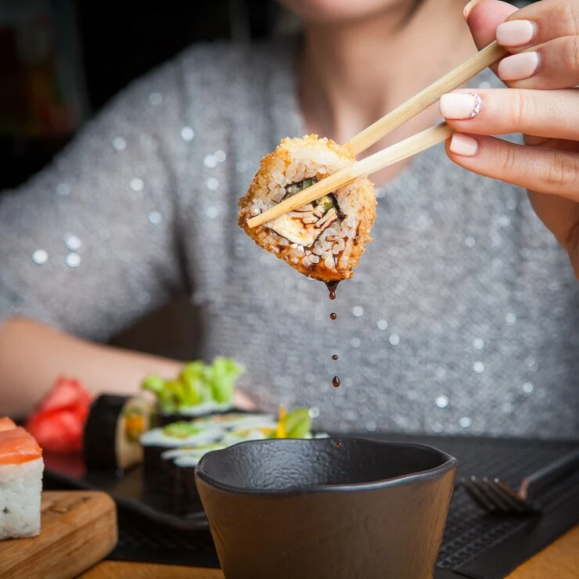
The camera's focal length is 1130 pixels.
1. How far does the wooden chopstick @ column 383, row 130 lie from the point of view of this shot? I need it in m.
0.392 m
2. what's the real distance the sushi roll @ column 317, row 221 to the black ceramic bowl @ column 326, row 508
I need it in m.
0.109 m
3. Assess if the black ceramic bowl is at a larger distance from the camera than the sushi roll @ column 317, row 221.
No
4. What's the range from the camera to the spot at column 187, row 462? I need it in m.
0.468 m
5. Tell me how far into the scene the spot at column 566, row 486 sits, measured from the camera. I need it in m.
0.474 m
